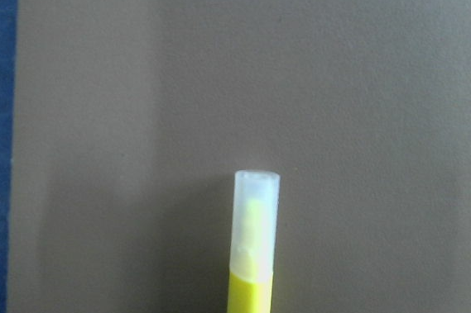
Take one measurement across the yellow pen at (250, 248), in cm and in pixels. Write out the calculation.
Actual size ~ 1.6 cm
Edge pixels: (230, 247), (274, 250)
Size in the image = sqrt((274 - 230)**2 + (250 - 247)**2) = 44 px
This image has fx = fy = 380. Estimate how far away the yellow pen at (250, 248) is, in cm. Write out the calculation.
Depth = focal length * actual size / size in the image = 380 * 1.6 / 44 = 13.8 cm
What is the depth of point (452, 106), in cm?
14.1
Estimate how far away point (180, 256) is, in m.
0.14
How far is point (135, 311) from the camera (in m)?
0.15
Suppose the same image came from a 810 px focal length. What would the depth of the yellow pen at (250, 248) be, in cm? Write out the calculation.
Depth = focal length * actual size / size in the image = 810 * 1.6 / 44 = 29.5 cm
